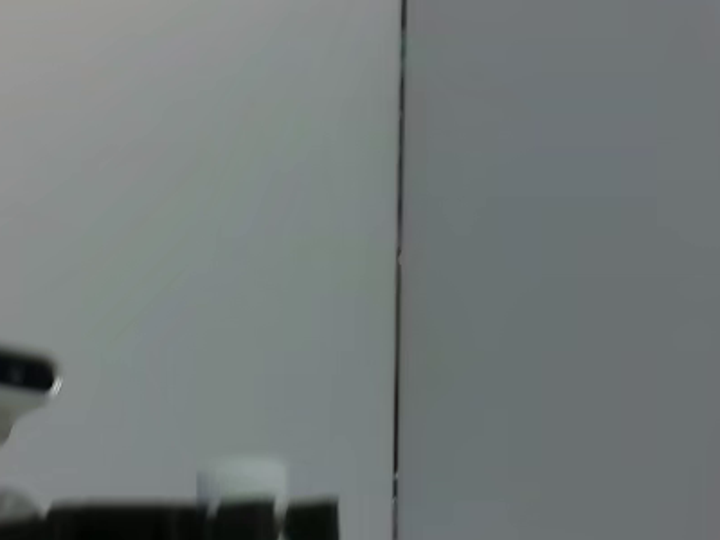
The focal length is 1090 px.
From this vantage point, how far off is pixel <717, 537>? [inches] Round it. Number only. 25
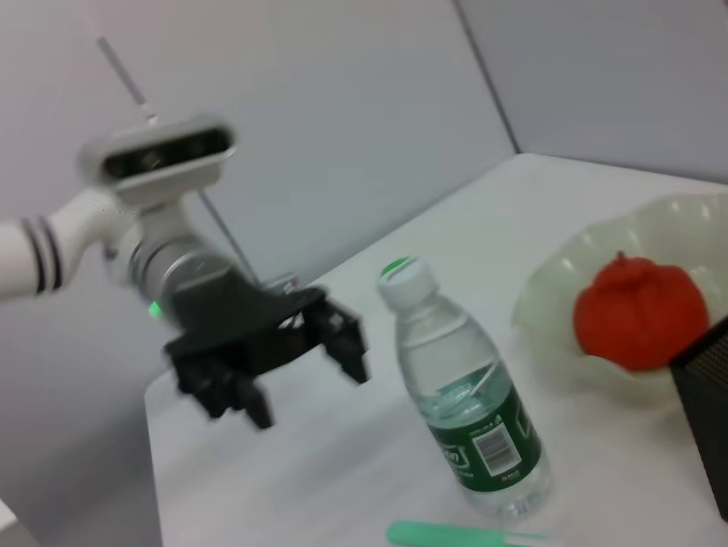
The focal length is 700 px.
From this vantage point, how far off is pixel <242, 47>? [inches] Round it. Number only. 33
